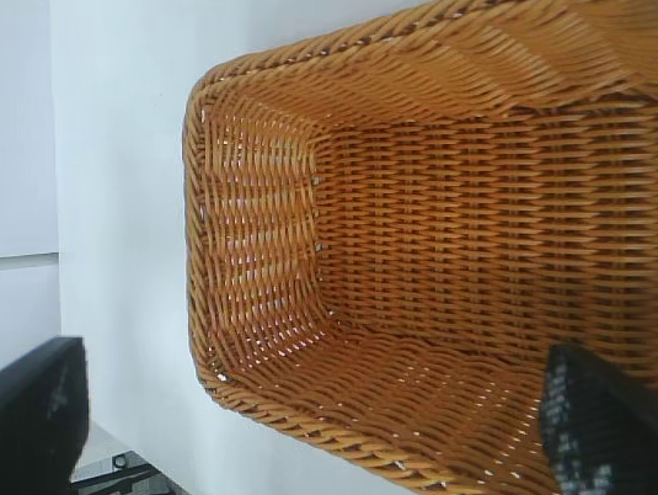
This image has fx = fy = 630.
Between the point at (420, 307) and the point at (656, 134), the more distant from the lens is the point at (420, 307).
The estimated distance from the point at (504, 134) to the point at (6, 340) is 67cm.
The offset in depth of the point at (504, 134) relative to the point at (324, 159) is -9cm.
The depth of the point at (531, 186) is 31cm.
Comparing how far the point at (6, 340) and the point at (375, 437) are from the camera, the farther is the point at (6, 340).
